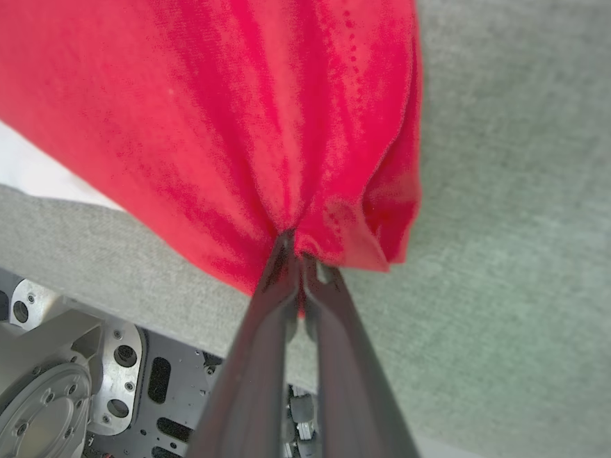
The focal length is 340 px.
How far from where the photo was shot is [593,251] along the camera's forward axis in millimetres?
73

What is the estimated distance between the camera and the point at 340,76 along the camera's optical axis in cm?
6.9

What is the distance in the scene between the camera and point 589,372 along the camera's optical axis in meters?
0.08

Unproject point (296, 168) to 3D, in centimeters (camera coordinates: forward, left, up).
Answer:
(8.0, 0.2, 1.4)

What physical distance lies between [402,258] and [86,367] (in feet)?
1.26

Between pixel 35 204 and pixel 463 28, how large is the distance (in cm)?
12.7

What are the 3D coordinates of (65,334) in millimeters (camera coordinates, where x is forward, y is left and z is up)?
(334, 242, -107)

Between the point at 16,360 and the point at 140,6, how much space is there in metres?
0.34

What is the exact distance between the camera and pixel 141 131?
84 mm

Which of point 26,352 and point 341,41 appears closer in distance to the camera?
point 341,41

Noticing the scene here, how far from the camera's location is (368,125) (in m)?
0.07

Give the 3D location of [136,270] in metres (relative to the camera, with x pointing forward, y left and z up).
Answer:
(0.107, 0.054, -0.013)

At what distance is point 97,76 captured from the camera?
0.08 m

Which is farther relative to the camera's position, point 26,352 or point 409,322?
point 26,352

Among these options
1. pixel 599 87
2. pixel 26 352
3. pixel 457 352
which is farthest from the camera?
pixel 26 352

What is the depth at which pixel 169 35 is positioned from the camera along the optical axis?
0.07m

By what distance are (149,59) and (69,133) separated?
35 mm

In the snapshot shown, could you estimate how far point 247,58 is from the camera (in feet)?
0.24

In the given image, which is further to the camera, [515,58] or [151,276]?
[151,276]

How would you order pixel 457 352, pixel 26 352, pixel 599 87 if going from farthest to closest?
pixel 26 352 > pixel 457 352 > pixel 599 87

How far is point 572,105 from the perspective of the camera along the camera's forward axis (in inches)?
2.54
